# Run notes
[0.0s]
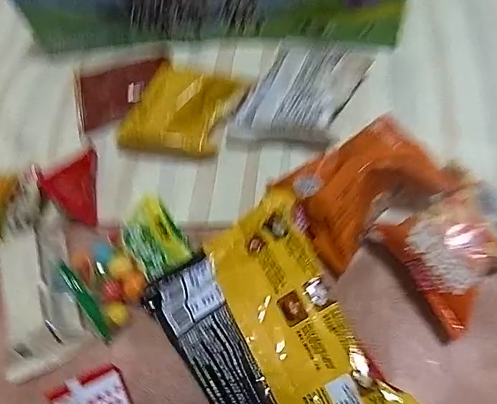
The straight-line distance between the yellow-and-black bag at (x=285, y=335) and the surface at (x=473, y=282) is 5.1 inches.
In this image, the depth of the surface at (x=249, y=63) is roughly 14.0 inches.
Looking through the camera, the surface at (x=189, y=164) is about 13.1 inches away.
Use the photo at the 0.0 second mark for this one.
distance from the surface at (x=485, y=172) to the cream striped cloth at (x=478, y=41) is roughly 5.6 inches
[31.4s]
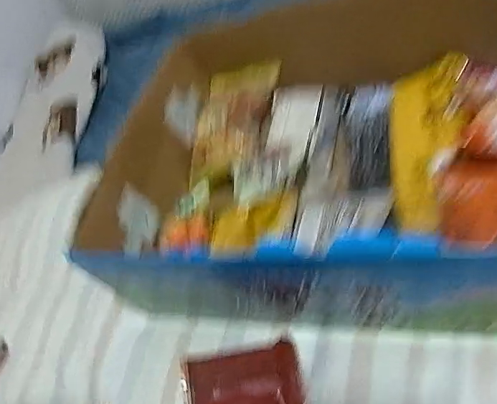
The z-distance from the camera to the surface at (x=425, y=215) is 9.9 inches.
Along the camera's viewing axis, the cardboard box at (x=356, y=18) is 13.3 inches out.
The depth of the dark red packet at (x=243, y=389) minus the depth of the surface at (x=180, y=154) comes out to -5.5 inches.
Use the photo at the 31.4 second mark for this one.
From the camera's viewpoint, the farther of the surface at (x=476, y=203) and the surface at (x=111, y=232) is the surface at (x=111, y=232).
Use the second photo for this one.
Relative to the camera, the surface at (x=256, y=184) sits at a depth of 12.2 inches.
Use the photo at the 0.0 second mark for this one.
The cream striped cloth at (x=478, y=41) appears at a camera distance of 13.9 inches.
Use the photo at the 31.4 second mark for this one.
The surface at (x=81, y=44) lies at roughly 53.7 inches from the camera.
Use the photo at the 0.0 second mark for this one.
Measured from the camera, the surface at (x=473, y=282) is 10.2 inches away.
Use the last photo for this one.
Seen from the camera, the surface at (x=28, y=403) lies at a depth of 13.5 inches.
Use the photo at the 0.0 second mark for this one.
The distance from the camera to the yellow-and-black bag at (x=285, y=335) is 10.0 inches.
